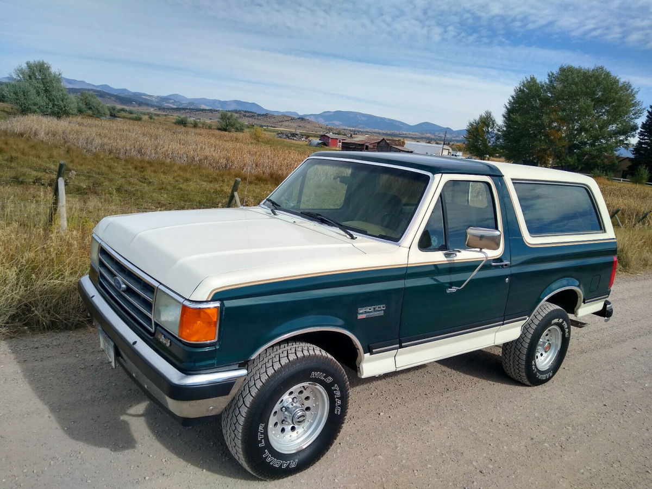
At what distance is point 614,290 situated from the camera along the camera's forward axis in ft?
27.3

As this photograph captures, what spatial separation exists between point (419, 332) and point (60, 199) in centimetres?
516

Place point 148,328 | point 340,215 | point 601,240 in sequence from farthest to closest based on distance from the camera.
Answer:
point 601,240
point 340,215
point 148,328

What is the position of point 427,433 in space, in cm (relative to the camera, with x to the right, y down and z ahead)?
(80, 148, 358)

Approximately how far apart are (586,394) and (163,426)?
12.8 ft

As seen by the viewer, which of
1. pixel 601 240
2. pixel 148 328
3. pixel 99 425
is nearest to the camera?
pixel 148 328

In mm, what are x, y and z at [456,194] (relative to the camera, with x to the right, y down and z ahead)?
(1036, -396, 3641)

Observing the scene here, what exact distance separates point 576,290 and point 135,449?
13.6 ft

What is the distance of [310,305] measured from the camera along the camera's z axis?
2732mm

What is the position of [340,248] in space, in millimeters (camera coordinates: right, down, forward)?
(98, 24, 3098)

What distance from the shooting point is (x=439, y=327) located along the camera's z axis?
3492 millimetres

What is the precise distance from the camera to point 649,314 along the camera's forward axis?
7027mm

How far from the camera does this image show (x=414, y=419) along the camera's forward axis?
12.3 ft

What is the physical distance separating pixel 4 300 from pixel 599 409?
18.8 feet

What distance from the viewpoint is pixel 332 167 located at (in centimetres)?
422

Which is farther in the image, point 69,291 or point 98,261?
point 69,291

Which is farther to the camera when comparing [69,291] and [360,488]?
[69,291]

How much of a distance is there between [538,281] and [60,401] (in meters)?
4.05

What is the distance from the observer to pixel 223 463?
2996 millimetres

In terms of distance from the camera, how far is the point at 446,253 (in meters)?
3.43

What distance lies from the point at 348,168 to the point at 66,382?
2.92m

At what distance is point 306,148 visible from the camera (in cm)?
4378
